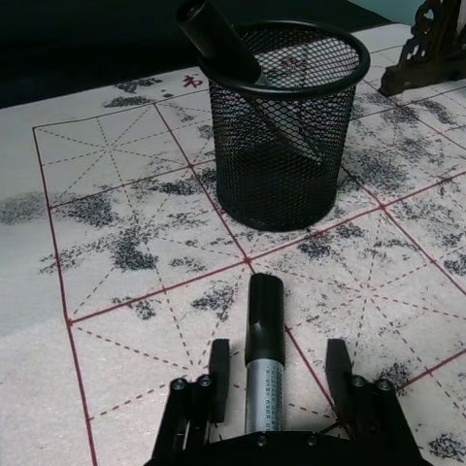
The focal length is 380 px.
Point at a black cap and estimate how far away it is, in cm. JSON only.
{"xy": [266, 295], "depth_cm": 19.0}
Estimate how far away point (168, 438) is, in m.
0.123
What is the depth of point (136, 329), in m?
0.195
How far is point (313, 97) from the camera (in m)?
0.174
